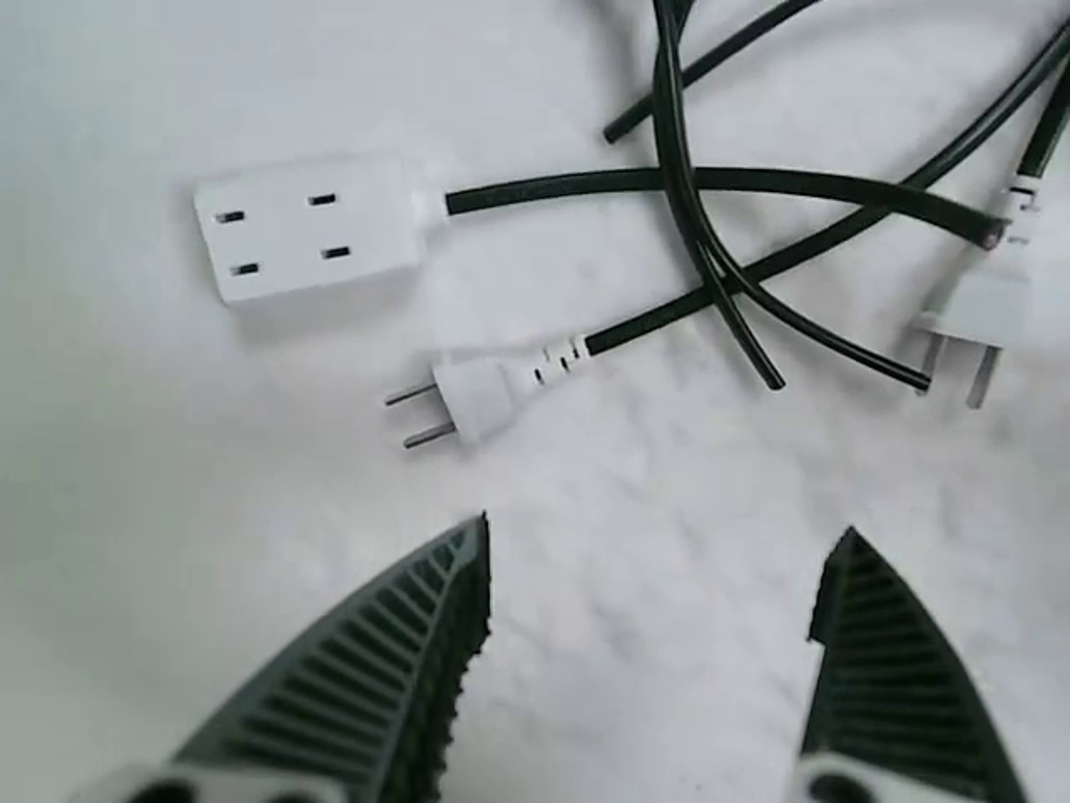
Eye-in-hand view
<question>Is the width of the white two-socket outlet above 1.6 in?</question>
<answer>No.</answer>
<question>How much does the white two-socket outlet measure along its longest side (inches)?</question>
<answer>Approx. 2.2 in.</answer>
